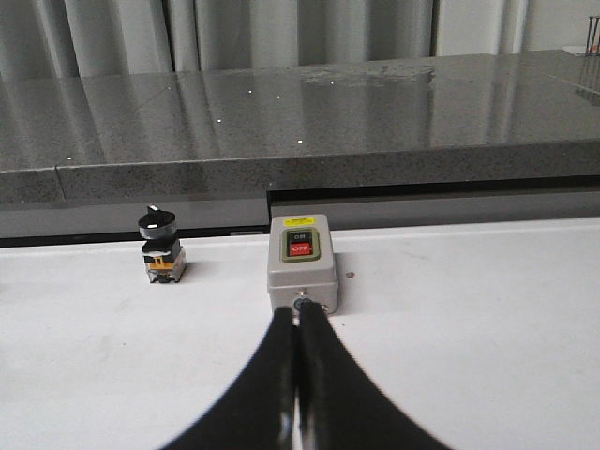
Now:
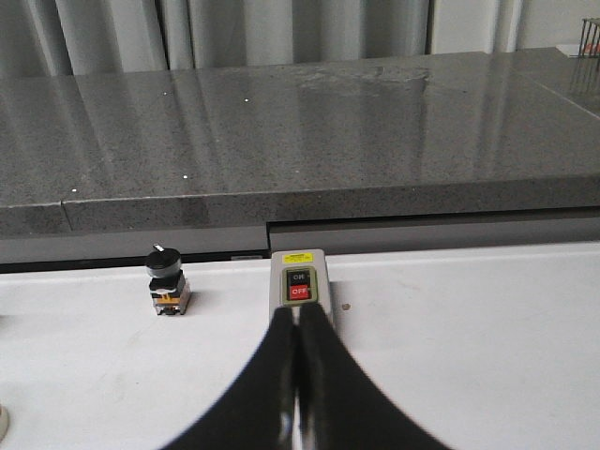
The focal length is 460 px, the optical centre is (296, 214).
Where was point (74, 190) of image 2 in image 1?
[69, 158]
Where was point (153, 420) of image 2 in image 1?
[139, 378]
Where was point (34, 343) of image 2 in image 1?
[18, 308]
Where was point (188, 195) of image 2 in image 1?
[186, 161]
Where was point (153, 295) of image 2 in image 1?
[146, 259]
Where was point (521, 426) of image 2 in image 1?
[545, 382]
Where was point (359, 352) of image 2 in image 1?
[364, 316]
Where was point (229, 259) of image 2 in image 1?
[228, 234]
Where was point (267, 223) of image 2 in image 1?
[268, 193]
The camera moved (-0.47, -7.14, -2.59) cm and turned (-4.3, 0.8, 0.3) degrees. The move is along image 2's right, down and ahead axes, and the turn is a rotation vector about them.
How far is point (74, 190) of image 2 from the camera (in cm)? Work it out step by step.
Match in image 1: (69, 158)
Lens distortion: small
Without the rotation = (69, 158) rotated by (4.3, -0.8, -0.3) degrees = (58, 123)
Parallax in y = 123 - 190 = -67 px
Pixels from centre = 123 - 214 = -91 px
Depth = (focal length · move down - pixels from centre · move ahead) / parallax = (460 · (-7.14) - (-91) · (-2.59)) / (-67) = (-3284.4 - 235.69) / (-67) = -3520.09 / (-67) = 52.5 cm
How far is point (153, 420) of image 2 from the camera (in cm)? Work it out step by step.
Match in image 1: (139, 378)
Lens distortion: small
Without the rotation = (139, 378) rotated by (4.3, -0.8, -0.3) degrees = (136, 342)
Parallax in y = 342 - 420 = -78 px
Pixels from centre = 342 - 214 = 128 px
Depth = (focal length · move down - pixels from centre · move ahead) / parallax = (460 · (-7.14) - 128 · (-2.59)) / (-78) = (-3284.4 - (-331.52)) / (-78) = -2952.88 / (-78) = 37.9 cm
